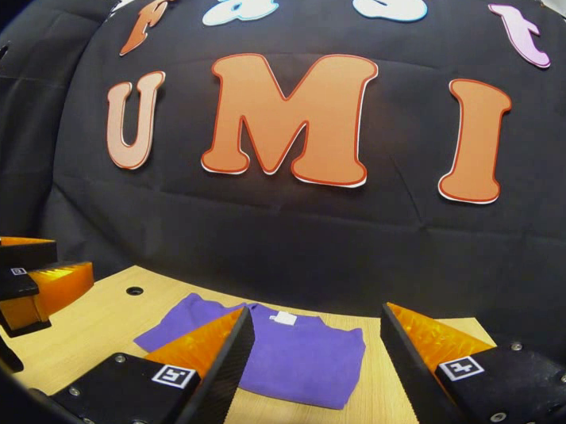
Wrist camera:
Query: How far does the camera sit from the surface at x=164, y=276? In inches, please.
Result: 29.3in
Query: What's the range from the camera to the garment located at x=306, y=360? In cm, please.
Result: 42.9cm
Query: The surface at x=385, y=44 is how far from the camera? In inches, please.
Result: 15.5in
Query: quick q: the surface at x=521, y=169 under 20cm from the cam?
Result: no
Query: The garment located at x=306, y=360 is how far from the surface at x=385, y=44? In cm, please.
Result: 75.8cm
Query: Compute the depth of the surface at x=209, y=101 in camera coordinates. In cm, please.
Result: 51.1cm
